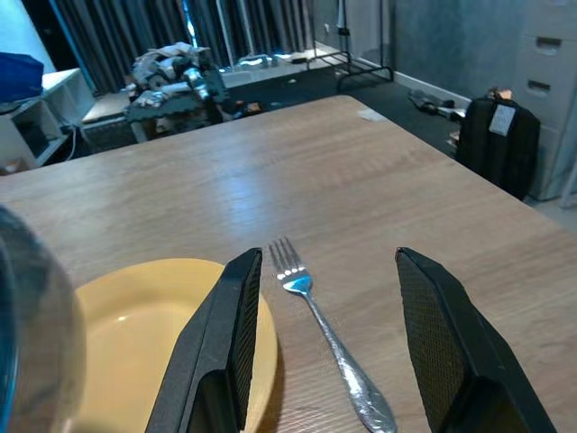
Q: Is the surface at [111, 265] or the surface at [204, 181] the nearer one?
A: I'd say the surface at [111, 265].
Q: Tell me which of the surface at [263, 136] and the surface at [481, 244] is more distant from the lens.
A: That's the surface at [263, 136].
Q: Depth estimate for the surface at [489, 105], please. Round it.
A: The camera is 1.29 m from the surface at [489, 105].
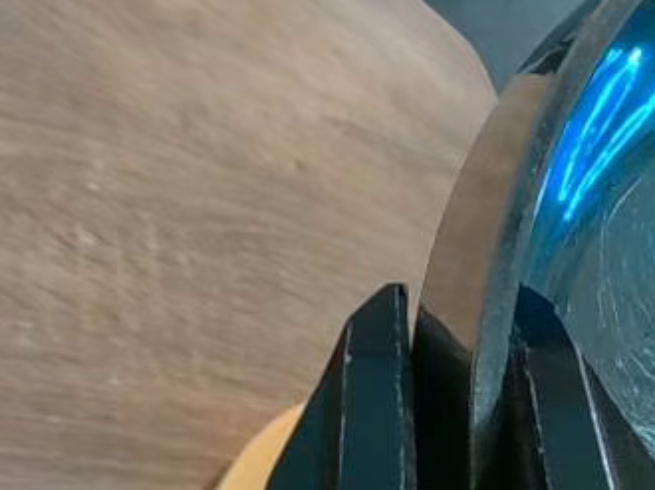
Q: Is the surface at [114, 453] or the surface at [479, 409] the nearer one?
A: I'd say the surface at [479, 409].
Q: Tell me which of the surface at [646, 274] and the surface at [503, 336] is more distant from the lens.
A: That's the surface at [646, 274].
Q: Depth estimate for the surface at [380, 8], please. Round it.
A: The camera is 0.55 m from the surface at [380, 8].
